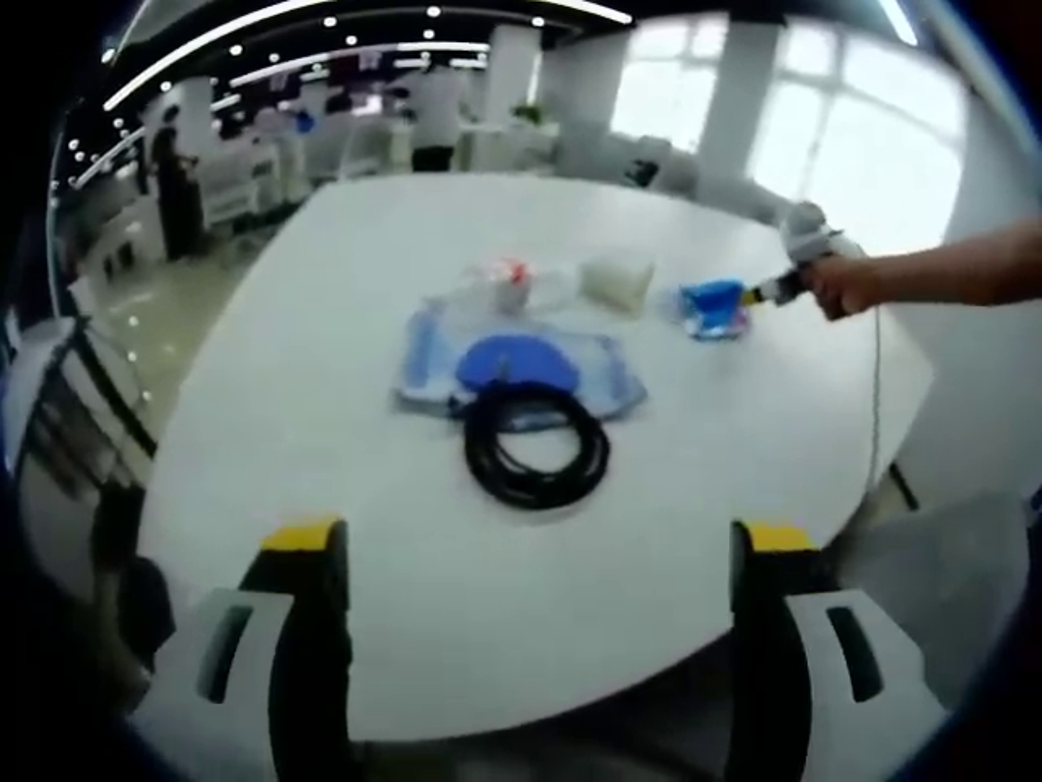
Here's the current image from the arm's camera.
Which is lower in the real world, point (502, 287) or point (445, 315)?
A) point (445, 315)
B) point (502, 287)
A) point (445, 315)
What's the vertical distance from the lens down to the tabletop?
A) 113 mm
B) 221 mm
B) 221 mm
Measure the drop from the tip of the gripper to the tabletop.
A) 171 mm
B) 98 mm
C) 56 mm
B) 98 mm
